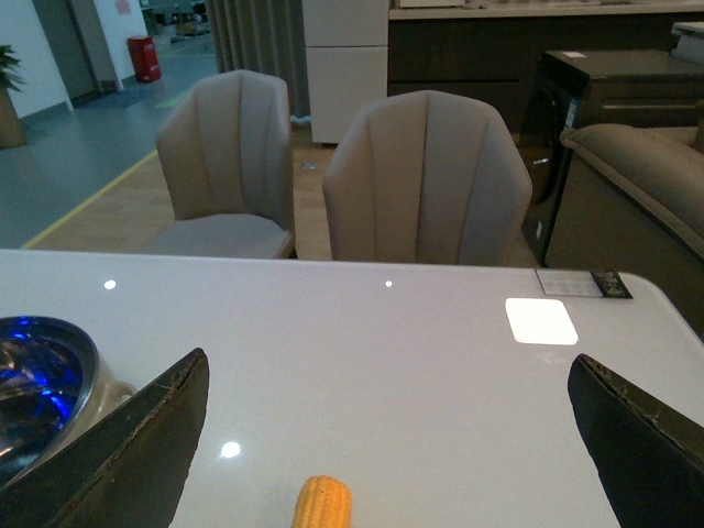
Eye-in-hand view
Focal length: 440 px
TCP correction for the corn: Left: 32 millimeters, down: 280 millimeters.
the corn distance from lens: 359 millimeters.
